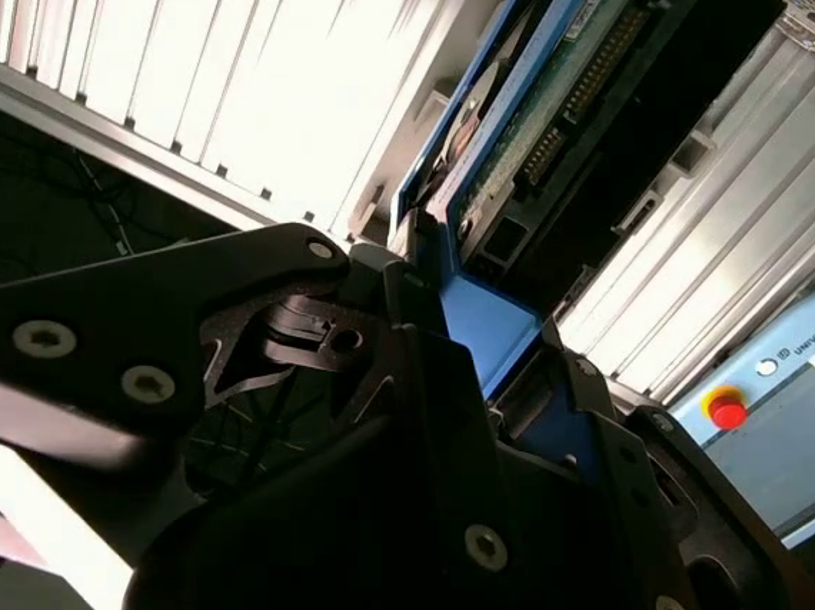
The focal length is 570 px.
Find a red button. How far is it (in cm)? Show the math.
Location: (728, 413)
Edges: (716, 399), (738, 425)
Size in pixels = sqrt((738 - 716)**2 + (425 - 399)**2) = 34 px
Physical size ~ 2.9 cm
Depth = focal length * physical size / size in pixels = 570 * 2.9 / 34 = 48.6 cm
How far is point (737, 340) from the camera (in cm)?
51.2
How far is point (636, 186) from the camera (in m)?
0.124
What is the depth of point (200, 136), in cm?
45.4
